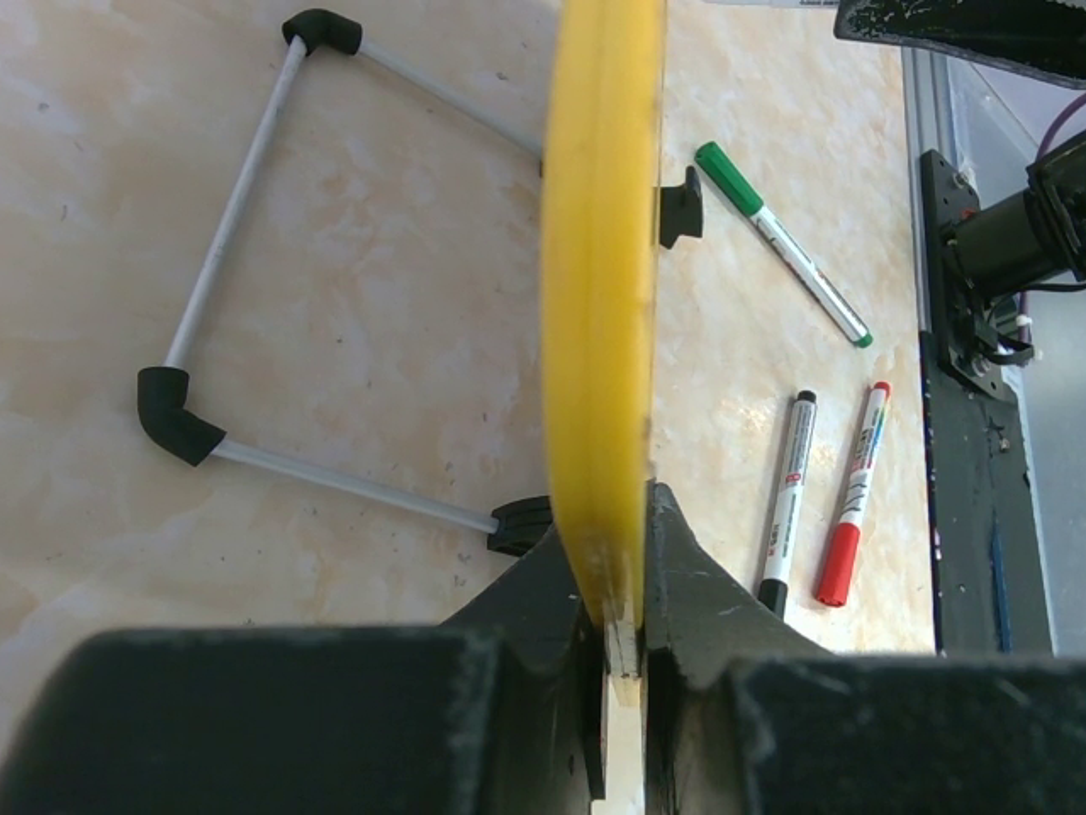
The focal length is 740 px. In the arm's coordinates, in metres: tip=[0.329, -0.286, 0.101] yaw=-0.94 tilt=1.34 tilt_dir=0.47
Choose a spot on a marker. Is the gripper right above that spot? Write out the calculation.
Marker: at (722, 170)
Spot straight below the gripper: (445, 572)
Offset right in the picture ≈ 0.120 m
Offset up in the picture ≈ 0.212 m
Picture right, in the arm's axes = (cos(yaw), sin(yaw)) = (cos(-0.94), sin(-0.94)) = (0.590, -0.808)
Picture up, in the arm's axes = (-sin(yaw), cos(yaw)) = (0.808, 0.590)
Move = offset right × picture right + offset up × picture up = 0.120 × (0.590, -0.808) + 0.212 × (0.808, 0.590) = (0.242, 0.028) m
Target = tip + move = (0.329, -0.286) + (0.242, 0.028) = (0.571, -0.258) m
Length of the move = √(0.242² + 0.028²) = 0.244 m
Lined up (within 0.02 m)? 0.244 ≥ 0.02, so no
